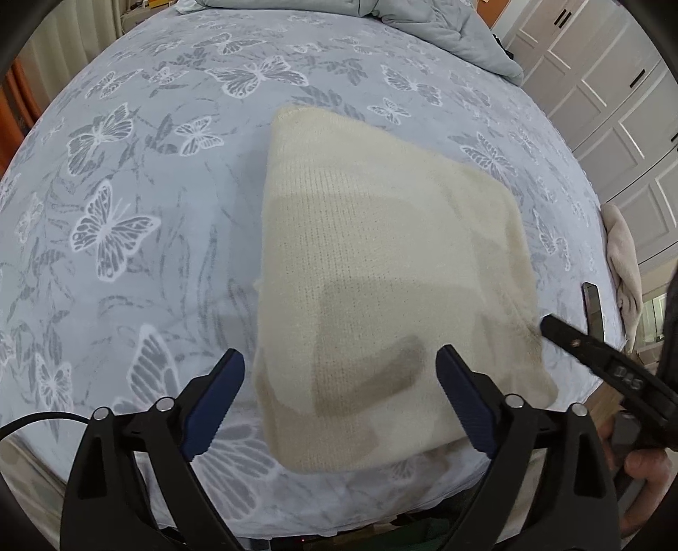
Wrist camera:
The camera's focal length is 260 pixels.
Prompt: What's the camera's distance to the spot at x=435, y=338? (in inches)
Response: 5.4 inches

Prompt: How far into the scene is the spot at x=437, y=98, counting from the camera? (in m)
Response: 0.392 metres

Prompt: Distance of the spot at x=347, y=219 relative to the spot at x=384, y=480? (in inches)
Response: 8.0 inches

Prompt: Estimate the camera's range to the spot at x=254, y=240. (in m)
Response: 0.208 metres

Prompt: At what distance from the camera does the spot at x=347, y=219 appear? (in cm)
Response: 14.7 centimetres

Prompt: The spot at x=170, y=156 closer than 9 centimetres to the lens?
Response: no

